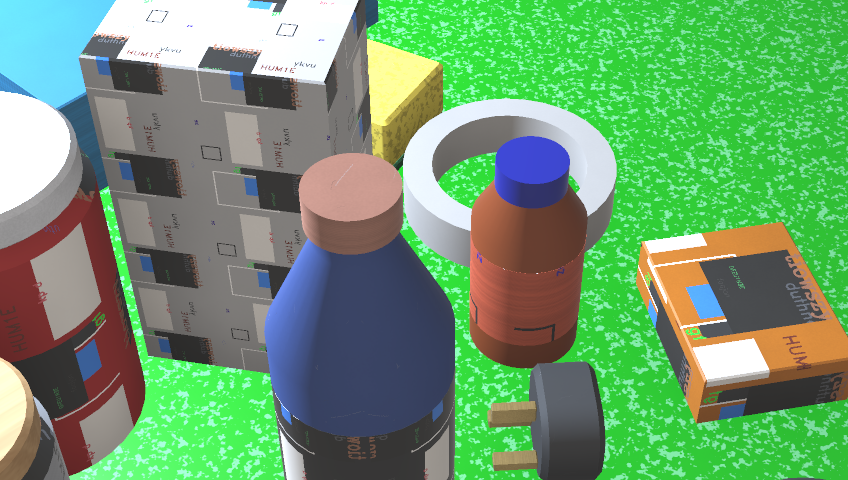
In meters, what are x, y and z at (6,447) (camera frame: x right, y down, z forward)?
(-0.134, 0.067, 0.423)

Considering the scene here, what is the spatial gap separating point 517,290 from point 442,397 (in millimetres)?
134

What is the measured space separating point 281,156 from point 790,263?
24.0 cm

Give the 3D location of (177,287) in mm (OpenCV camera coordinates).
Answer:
(-103, 20, 553)

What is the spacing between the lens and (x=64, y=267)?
472 millimetres

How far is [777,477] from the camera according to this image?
0.537m

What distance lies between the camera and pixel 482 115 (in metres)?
0.674

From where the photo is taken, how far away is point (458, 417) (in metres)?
0.562

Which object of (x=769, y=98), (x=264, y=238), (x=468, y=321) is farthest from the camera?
(x=769, y=98)

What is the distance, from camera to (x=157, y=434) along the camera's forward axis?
55.7 centimetres

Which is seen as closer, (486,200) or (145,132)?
(145,132)

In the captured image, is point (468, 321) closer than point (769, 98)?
Yes

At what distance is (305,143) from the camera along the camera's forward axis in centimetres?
48.4

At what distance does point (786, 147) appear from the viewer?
0.690 m

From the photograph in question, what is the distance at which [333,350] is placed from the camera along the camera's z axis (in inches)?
15.52

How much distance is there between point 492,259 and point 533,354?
0.184 feet

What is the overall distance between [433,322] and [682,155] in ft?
1.041
